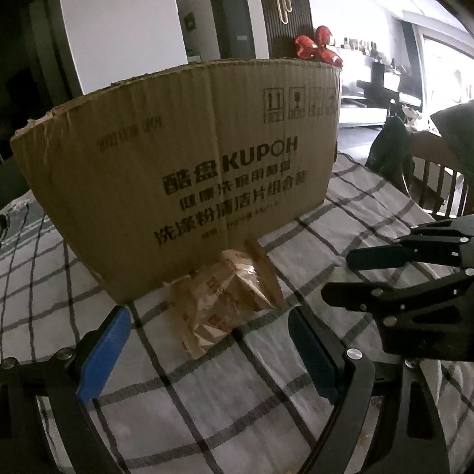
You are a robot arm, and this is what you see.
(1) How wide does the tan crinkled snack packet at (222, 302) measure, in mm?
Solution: 45 millimeters
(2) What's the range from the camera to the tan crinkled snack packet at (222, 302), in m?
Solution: 0.133 meters
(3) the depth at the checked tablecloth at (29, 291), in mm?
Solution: 197 millimeters
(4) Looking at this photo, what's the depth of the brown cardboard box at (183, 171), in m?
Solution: 0.118 meters
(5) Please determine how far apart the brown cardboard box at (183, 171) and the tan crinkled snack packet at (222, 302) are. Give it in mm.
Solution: 80 millimeters
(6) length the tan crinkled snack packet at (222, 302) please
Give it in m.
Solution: 0.078 meters
